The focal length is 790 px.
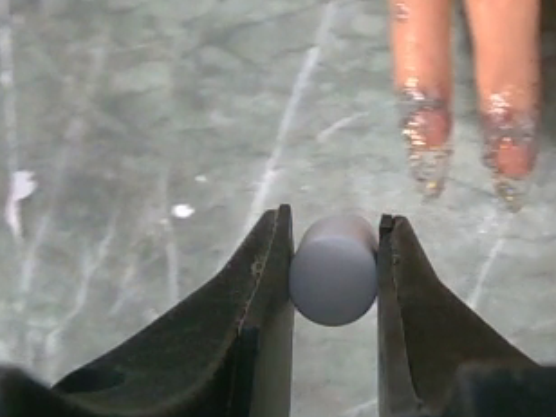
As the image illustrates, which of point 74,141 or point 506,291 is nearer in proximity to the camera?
point 506,291

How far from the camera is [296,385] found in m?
0.277

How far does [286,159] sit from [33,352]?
16.2 centimetres

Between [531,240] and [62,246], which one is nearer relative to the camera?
[531,240]

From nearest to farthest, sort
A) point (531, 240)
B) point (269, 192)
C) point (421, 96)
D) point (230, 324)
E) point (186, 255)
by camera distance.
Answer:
1. point (230, 324)
2. point (421, 96)
3. point (531, 240)
4. point (269, 192)
5. point (186, 255)

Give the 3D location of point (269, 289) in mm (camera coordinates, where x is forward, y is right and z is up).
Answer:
(107, -1, -11)

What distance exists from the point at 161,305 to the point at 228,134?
76 mm

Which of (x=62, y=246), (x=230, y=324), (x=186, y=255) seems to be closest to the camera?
(x=230, y=324)

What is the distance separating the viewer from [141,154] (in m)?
0.285

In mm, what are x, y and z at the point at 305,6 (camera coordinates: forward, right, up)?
(233, 9, 61)

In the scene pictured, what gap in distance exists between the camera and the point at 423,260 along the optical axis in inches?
4.50

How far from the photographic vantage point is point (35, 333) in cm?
34.5

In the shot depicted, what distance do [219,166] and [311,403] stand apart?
86 mm

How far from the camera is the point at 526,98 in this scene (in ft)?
0.610

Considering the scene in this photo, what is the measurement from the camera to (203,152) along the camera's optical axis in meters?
0.270

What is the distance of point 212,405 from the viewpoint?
2.88 inches

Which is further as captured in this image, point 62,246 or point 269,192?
point 62,246

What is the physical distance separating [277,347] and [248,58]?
15.2 cm

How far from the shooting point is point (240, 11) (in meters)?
0.246

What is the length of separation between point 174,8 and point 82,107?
0.059m

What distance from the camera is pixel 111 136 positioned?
0.954 feet

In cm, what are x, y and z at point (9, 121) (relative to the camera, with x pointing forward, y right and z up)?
(31.8, -10.4, 3.5)

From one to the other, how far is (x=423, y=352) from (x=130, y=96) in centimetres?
21.7
